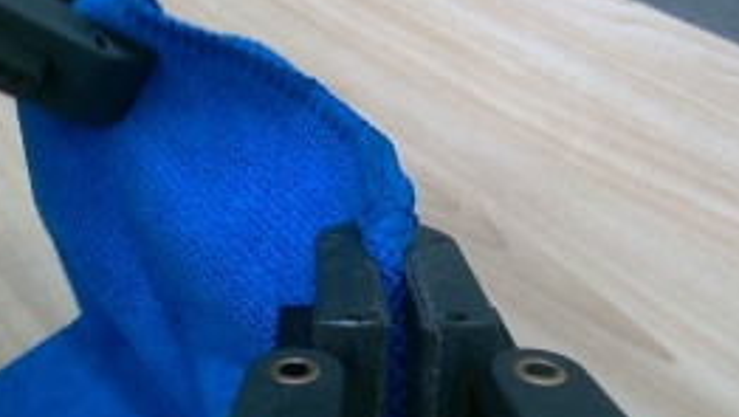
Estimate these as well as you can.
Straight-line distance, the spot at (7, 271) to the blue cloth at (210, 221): 15.4 cm.
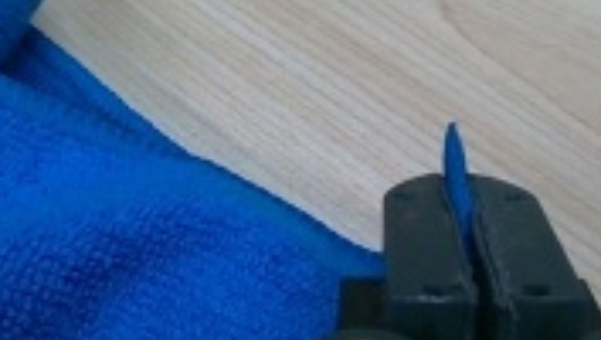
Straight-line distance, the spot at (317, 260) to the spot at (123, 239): 3.5 cm.
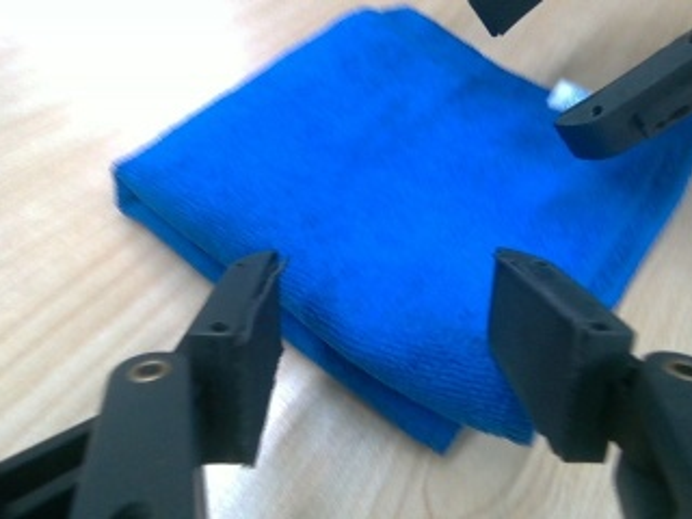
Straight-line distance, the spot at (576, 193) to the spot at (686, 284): 4.9 cm.
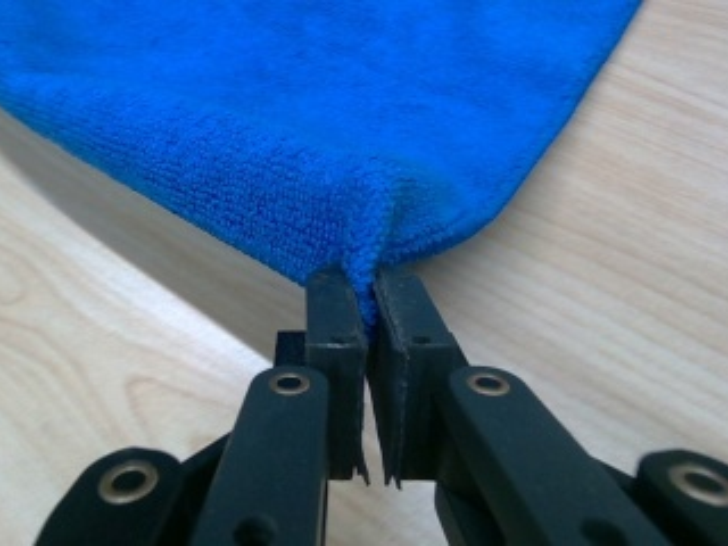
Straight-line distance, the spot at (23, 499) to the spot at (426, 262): 13.8 cm.
